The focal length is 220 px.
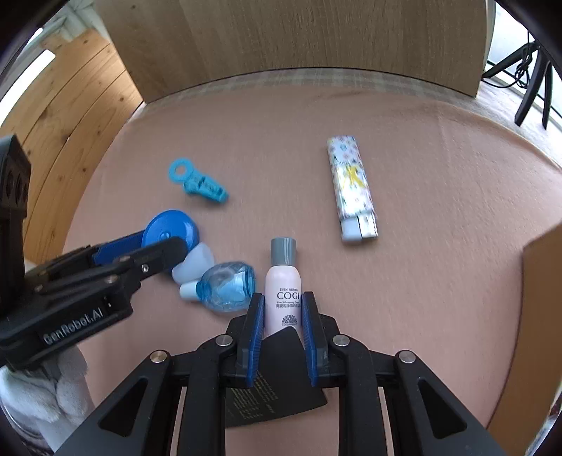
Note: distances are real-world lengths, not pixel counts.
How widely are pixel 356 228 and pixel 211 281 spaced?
0.092 m

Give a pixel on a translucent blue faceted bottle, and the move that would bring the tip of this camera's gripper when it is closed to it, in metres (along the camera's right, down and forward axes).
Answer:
[226, 286], offset (-0.033, -0.011, -0.008)

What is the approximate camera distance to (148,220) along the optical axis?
180mm

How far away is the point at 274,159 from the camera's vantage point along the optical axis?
16.4 cm

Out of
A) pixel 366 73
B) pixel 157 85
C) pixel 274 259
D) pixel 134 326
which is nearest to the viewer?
pixel 274 259

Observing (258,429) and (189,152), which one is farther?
(189,152)

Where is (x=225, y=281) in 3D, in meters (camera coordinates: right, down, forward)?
(-0.033, 0.022, 0.122)

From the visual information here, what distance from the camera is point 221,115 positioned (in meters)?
0.206

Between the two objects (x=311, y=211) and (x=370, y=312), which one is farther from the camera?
(x=311, y=211)

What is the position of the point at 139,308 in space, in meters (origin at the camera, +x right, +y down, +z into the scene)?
(-0.124, 0.057, 0.153)

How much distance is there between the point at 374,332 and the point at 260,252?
88 mm

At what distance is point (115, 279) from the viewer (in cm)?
7.3

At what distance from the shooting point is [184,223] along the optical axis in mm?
147

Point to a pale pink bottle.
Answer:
(283, 286)

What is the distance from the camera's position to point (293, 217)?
14.4 centimetres

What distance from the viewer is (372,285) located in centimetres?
11.9

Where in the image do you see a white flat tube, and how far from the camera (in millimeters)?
(351,189), 130 millimeters

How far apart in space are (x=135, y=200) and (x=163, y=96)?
24.0 centimetres

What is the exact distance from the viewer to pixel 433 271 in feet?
0.364

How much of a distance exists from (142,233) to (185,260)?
0.187ft
